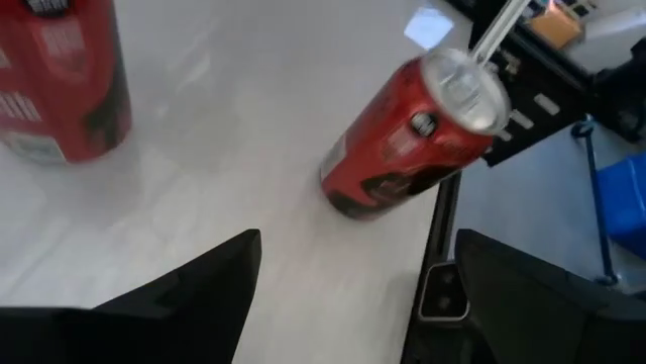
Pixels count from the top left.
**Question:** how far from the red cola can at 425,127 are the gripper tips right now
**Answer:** 3.0 in away.

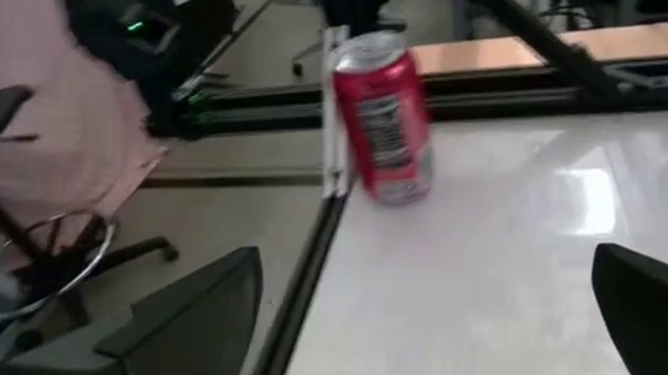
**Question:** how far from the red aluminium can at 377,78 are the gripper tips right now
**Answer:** 9.0 in away.

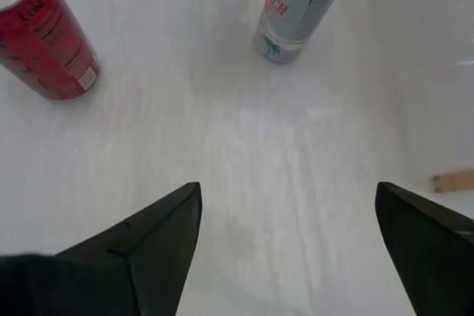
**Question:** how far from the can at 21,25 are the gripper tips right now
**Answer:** 7.9 in away.

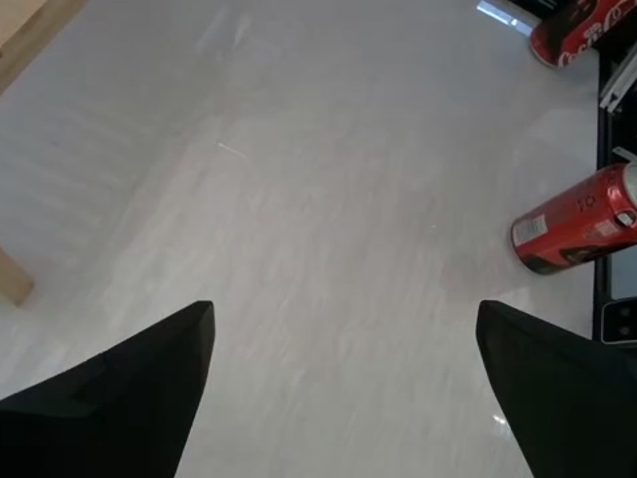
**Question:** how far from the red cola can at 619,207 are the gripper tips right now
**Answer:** 12.5 in away.

